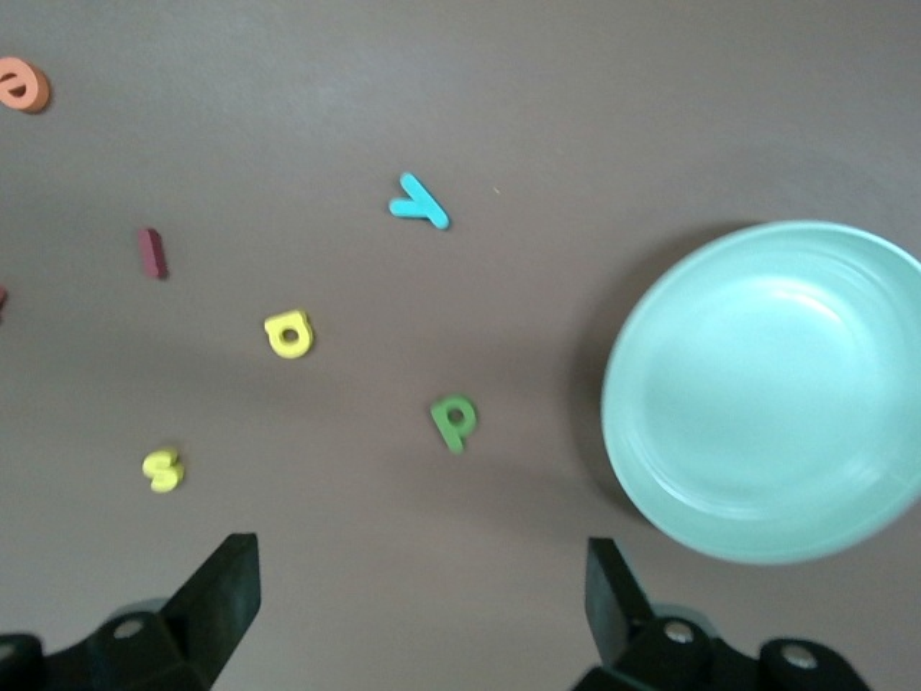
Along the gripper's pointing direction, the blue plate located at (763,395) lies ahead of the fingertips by 6.5 inches.
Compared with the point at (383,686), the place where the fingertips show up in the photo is higher.
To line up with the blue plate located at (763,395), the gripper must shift right.
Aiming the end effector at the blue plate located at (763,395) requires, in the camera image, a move up.
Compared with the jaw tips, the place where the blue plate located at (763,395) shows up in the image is higher.
